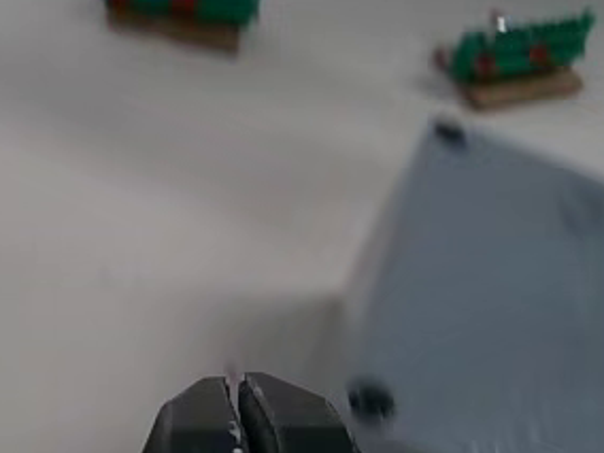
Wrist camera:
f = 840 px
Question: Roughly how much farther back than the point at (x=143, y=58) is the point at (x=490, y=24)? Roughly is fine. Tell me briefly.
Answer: The point at (x=490, y=24) is 6 centimeters farther back.

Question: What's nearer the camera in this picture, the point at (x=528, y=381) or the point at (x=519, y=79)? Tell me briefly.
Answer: The nearer one is the point at (x=528, y=381).

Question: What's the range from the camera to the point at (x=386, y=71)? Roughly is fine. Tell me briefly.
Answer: That's 27 centimeters.

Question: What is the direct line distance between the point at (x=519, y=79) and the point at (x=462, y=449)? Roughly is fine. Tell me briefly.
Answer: Roughly 19 centimeters.

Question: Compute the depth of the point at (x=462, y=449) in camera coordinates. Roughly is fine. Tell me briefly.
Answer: Somewhere near 12 centimeters.

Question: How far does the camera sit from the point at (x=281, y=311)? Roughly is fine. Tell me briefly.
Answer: 19 centimeters from the camera.

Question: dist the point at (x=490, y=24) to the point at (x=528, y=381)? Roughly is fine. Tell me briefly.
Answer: Straight line: 19 centimeters.

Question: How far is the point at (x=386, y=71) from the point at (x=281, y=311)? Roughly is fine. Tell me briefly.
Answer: Close to 11 centimeters.

